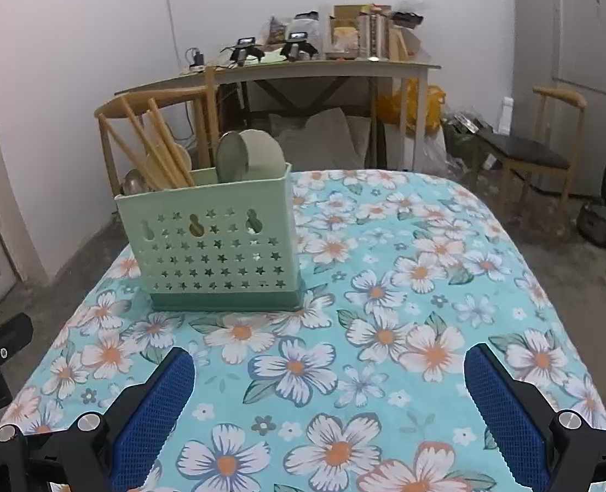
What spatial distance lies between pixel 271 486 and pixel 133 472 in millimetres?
166

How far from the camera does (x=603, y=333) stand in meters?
0.772

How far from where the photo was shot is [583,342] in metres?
0.768

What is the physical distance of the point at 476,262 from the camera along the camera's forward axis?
36.2 cm

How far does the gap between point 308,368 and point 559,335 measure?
0.257m

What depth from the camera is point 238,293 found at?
343 mm

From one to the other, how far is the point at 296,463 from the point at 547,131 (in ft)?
6.845

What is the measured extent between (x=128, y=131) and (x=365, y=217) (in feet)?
6.269

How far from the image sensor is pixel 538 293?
12.75 inches

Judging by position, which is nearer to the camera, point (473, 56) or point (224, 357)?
point (224, 357)

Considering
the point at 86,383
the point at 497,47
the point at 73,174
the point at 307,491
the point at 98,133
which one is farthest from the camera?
the point at 497,47

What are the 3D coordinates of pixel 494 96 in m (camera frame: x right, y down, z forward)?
(1.317, -1.080, 1.924)

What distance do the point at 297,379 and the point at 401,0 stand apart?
6.735 ft

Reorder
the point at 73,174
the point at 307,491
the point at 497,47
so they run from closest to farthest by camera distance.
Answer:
the point at 307,491, the point at 73,174, the point at 497,47

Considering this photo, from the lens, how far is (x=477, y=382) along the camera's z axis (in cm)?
9.2

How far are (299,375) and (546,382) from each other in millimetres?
218

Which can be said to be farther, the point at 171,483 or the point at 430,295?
the point at 430,295

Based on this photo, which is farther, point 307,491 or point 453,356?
point 453,356

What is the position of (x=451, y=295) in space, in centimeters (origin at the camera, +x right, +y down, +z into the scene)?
(15.5, 5.1, 32.6)

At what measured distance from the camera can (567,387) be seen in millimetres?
204

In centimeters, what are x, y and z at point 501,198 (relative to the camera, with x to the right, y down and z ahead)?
(77.0, -19.5, 114.5)

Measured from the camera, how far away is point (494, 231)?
1.431 feet

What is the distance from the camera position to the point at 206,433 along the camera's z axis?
225 mm
